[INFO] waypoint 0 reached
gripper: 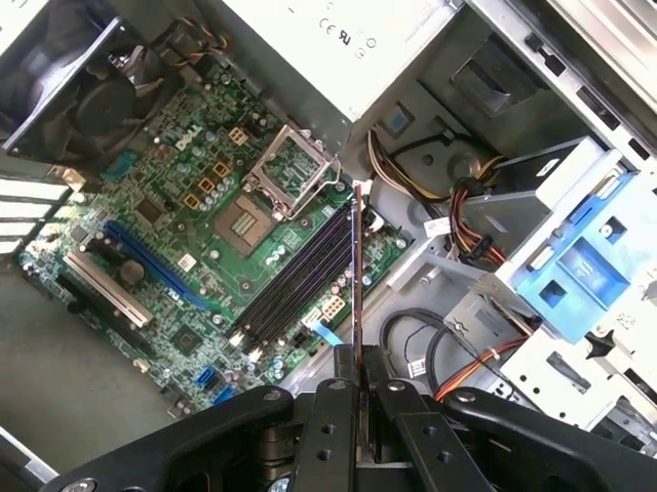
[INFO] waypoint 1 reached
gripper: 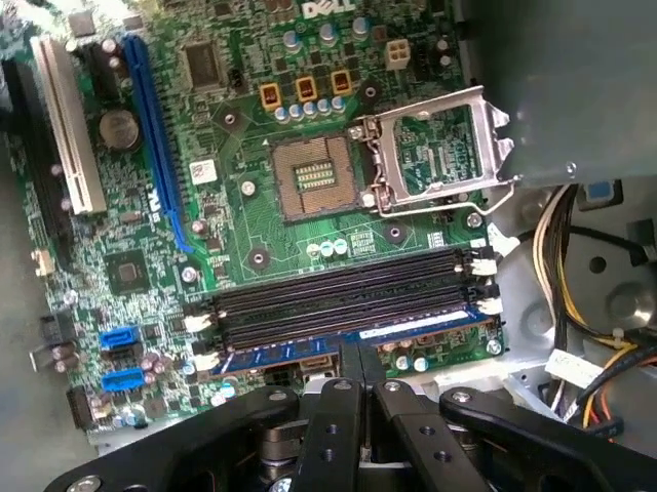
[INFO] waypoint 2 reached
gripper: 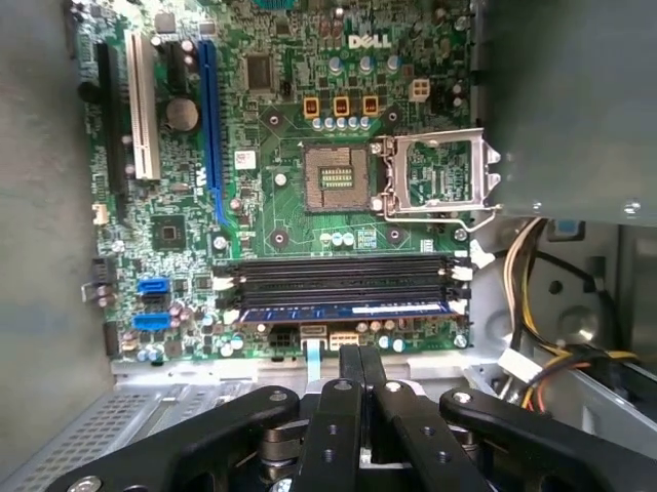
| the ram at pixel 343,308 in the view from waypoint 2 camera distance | 254 mm. |
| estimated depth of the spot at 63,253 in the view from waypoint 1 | 215 mm. |
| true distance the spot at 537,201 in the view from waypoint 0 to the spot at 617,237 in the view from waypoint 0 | 41 mm. |
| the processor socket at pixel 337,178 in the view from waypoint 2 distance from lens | 258 mm. |
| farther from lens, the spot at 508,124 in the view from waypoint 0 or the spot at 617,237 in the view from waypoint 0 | The spot at 508,124 in the view from waypoint 0. |
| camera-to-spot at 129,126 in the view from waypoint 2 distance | 246 mm. |
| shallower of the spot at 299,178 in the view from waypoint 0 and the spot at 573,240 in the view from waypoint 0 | The spot at 573,240 in the view from waypoint 0. |
